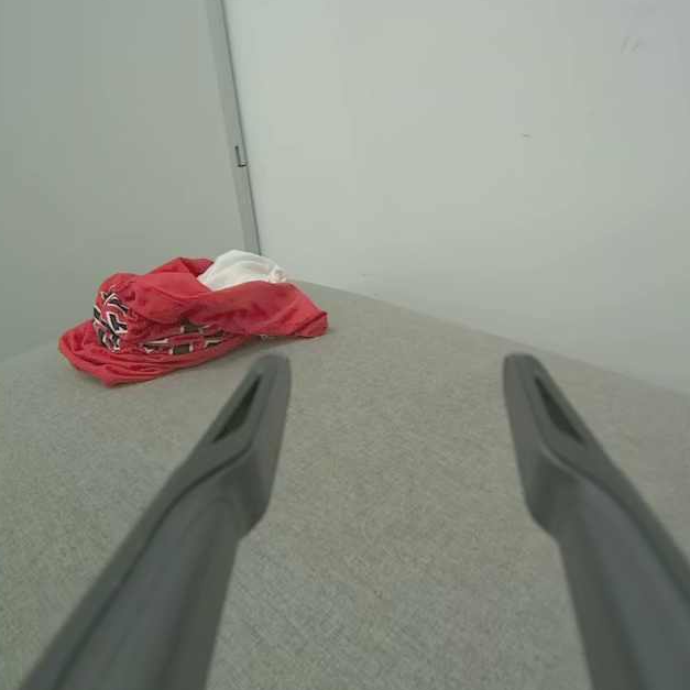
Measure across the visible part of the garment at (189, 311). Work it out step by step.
Actual size ~ 20.3 cm
Opposite edges: (58, 345), (294, 285)
Apparent size = sqrt((294 - 58)**2 + (345 - 285)**2) = 244 px
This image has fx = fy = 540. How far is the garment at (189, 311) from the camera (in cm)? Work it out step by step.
Distance from the camera = focal length * actual size / apparent size = 540 * 20.3 / 244 = 44.9 cm
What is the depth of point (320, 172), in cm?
84.9
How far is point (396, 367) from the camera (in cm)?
43.3
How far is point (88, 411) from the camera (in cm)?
39.2
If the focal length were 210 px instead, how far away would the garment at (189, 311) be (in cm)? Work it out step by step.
Distance from the camera = focal length * actual size / apparent size = 210 * 20.3 / 244 = 17.5 cm
